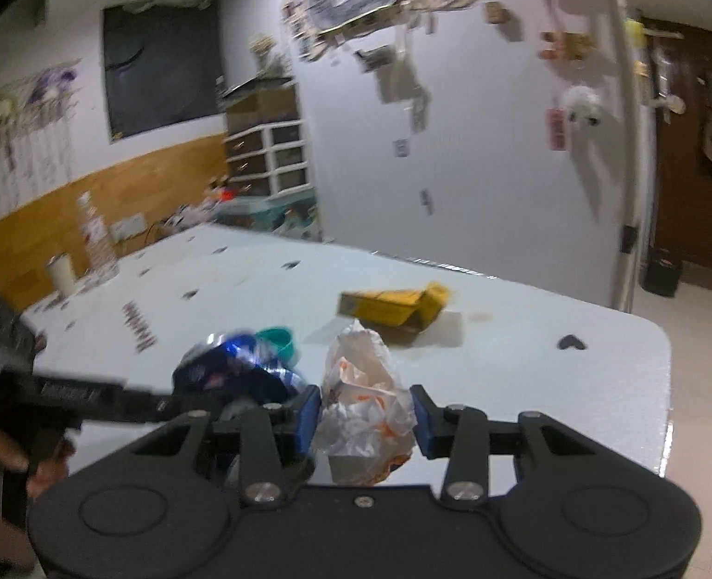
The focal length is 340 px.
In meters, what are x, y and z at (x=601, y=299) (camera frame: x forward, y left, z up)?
(0.736, -0.638, -0.017)

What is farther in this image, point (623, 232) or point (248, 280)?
point (623, 232)

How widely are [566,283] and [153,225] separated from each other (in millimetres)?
1677

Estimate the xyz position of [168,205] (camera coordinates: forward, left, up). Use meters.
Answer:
(1.458, 0.906, 0.415)

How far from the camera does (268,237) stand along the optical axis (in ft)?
2.40

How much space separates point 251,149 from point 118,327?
1.00 m

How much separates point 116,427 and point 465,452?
1.036ft

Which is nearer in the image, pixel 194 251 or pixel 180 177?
pixel 194 251

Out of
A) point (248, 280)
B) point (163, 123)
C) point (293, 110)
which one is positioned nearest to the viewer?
point (248, 280)

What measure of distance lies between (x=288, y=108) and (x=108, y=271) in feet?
3.04

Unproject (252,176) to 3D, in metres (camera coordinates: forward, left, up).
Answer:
(1.298, 0.417, 0.455)

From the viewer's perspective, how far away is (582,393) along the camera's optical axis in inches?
8.14

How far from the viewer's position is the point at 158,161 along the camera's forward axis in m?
1.38

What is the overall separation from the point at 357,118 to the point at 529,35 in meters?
0.65

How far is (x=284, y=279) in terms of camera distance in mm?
494

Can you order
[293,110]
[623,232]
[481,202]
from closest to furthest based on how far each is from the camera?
[623,232]
[481,202]
[293,110]

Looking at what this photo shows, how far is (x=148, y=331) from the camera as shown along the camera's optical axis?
41.6 centimetres

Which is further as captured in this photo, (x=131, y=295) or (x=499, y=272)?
(x=499, y=272)

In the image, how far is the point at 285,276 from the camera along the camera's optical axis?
0.50 meters

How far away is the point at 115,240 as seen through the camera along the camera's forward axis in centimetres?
130.2

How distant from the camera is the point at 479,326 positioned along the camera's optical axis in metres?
0.31

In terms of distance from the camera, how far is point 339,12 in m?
0.90

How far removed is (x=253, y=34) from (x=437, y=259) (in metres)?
1.36
